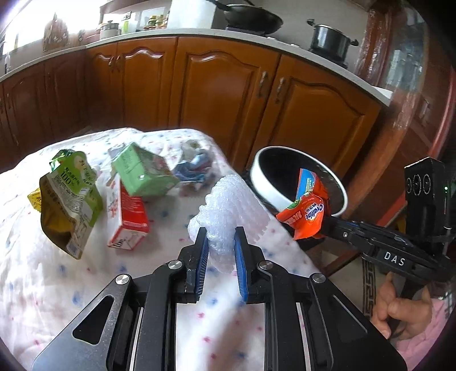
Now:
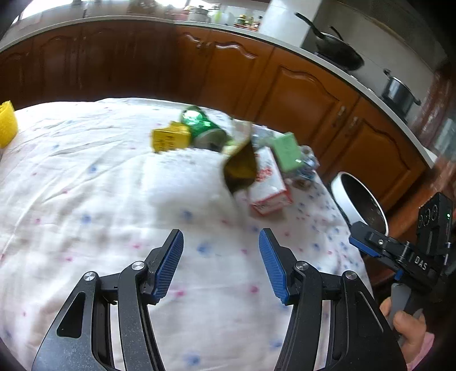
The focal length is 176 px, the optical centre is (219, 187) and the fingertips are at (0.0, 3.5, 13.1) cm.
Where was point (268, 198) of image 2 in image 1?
[114, 236]
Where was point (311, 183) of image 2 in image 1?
[206, 183]
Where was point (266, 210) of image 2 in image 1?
[129, 245]
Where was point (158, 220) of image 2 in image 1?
[45, 278]
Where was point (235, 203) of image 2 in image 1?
[101, 245]
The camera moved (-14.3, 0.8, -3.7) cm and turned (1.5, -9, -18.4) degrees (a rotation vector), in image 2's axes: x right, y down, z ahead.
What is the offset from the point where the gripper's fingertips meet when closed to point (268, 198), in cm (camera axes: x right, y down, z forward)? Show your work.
In image 1: (114, 236)
Lens distortion: too large to triangulate
Depth by eye ≈ 19.3 cm
Right of the camera = (x - centre x) × depth / focal length = (268 - 219) × 19.3 / 176 = 5.4 cm
Down from the camera = (y - centre y) × depth / focal length = (198 - 187) × 19.3 / 176 = 1.2 cm
Offset = (right, down, depth) - fingertips = (5.4, 1.2, 19.3) - (0.0, 3.5, 13.1) = (5.4, -2.3, 6.2) cm
Between the fingers? no
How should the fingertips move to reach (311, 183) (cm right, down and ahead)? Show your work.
In image 1: (206, 183)
Lens distortion: too large to triangulate
Depth by eye ≈ 30.4 cm
Right of the camera ≈ 17.5 cm
Down from the camera ≈ -0.7 cm
Offset = (right, down, depth) - fingertips = (17.5, -0.7, 30.4) - (0.0, 3.5, 13.1) = (17.5, -4.2, 17.3) cm
Between the fingers? no
